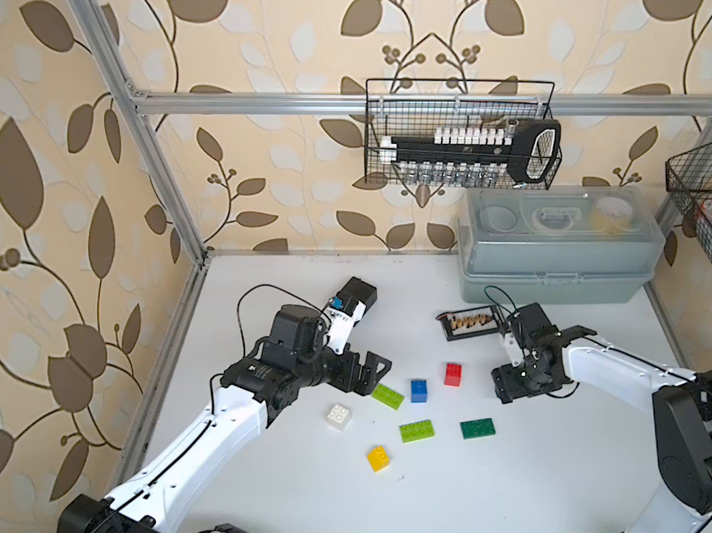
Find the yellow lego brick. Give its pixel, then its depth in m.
(377, 455), 0.868 m
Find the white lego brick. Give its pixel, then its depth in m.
(338, 416), 0.904 m
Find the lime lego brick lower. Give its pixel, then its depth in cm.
(416, 431), 91.6 cm
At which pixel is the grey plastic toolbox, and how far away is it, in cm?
(516, 244), 96.0 cm
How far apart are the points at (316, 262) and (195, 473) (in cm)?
79.8
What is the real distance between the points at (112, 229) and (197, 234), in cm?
30.9
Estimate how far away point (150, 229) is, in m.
1.057
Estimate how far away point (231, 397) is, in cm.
55.1
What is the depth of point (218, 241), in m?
1.245
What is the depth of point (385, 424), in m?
0.929
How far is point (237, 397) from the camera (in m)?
0.551
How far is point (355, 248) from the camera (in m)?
1.247
